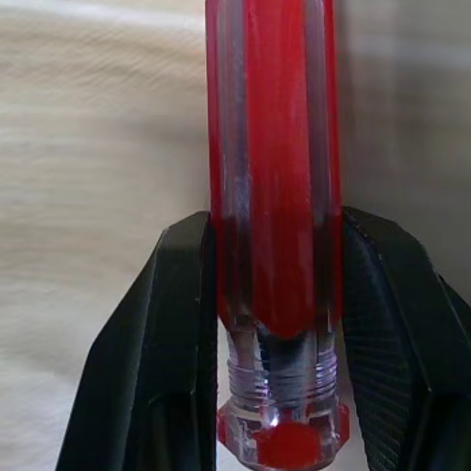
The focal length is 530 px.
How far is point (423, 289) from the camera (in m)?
0.070
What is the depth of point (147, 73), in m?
0.108
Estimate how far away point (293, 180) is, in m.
0.085
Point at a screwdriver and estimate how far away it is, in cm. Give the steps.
Location: (275, 222)
Edges: (211, 217), (340, 212)
Apparent span = √((340 − 211)² + (217 − 212)²) = 129 px
Real span ≈ 2.2 cm
Distance = focal length × real span / apparent span = 530 × 2.2 / 129 = 9.0 cm
